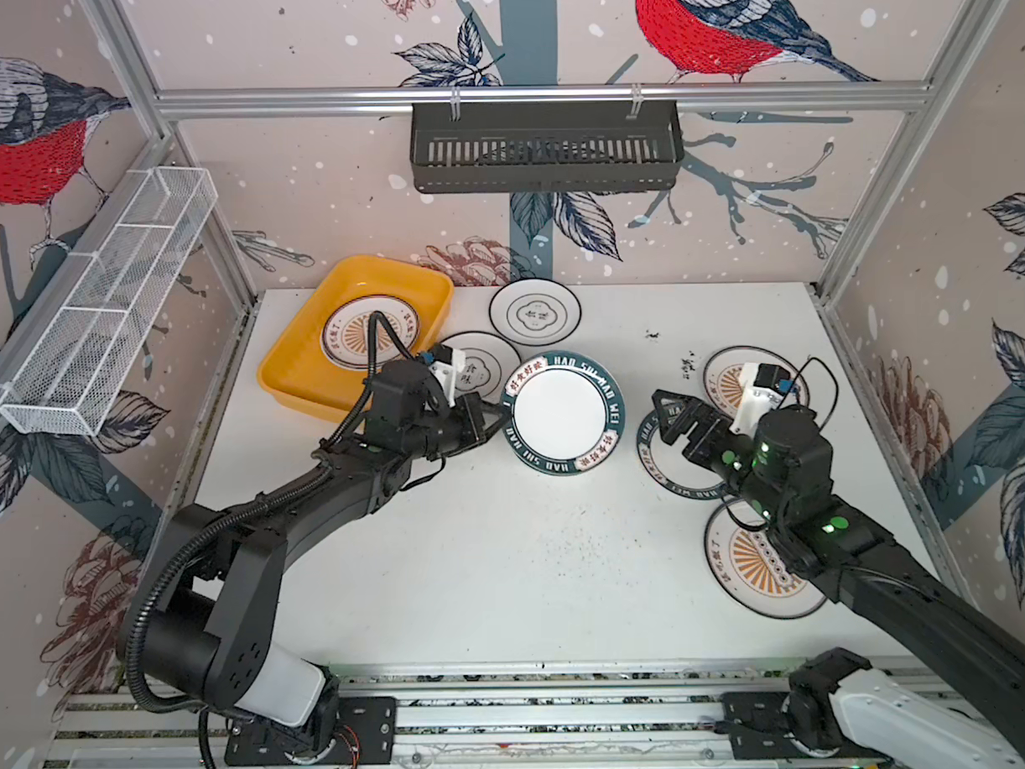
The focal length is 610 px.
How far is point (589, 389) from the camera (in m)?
0.887
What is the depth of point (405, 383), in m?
0.687
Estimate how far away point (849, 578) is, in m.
0.551
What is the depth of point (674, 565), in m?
0.877
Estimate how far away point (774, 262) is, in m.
1.217
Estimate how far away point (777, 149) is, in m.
1.042
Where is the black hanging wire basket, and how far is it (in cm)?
(636, 146), 95.0 cm
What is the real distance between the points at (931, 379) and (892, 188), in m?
0.335
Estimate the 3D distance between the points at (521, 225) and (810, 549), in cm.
76.8
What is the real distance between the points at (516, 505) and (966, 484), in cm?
66.8
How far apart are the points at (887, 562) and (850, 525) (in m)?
0.043
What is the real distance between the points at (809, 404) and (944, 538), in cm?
27.5
